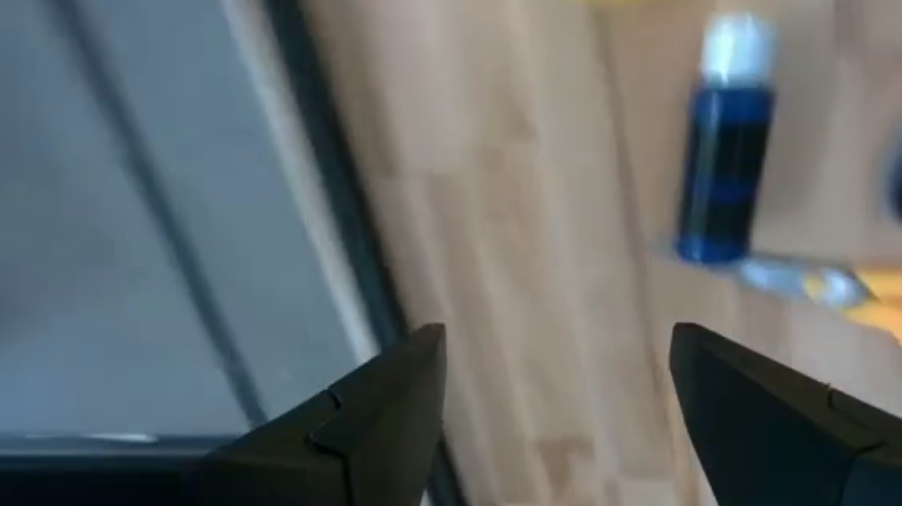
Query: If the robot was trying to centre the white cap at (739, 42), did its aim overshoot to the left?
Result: Yes.
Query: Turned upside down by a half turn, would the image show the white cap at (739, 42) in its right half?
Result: No.
